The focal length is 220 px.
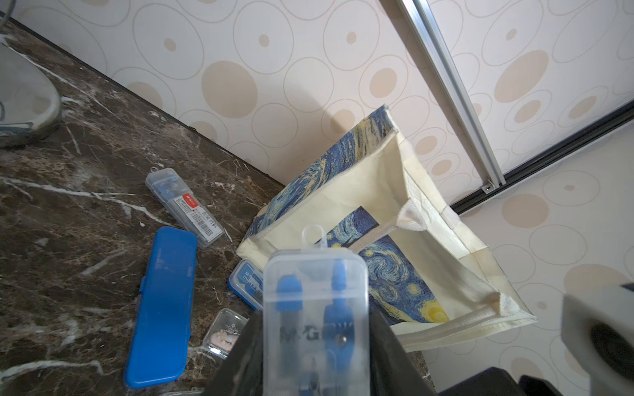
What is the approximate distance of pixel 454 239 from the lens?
43.3cm

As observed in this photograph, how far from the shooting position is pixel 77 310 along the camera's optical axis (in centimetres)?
20.7

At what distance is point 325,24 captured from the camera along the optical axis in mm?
386

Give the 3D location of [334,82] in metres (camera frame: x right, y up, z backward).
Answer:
(0.041, 0.223, -0.457)

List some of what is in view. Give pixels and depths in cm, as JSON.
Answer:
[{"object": "canvas bag", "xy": [377, 192], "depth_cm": 27.3}]

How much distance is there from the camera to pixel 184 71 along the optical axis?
405 millimetres

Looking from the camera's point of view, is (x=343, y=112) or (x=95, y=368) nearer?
(x=95, y=368)

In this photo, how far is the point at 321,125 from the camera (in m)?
0.522

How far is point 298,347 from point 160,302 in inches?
9.26

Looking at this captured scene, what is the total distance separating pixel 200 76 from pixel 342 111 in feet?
0.960

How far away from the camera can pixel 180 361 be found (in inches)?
8.97

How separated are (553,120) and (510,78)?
0.229 m

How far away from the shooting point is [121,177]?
0.298m

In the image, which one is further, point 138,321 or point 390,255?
point 390,255

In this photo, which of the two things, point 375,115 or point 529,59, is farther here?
point 529,59

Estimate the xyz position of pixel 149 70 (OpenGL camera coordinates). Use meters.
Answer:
(-0.294, 0.213, -0.394)

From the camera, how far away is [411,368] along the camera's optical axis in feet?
0.210
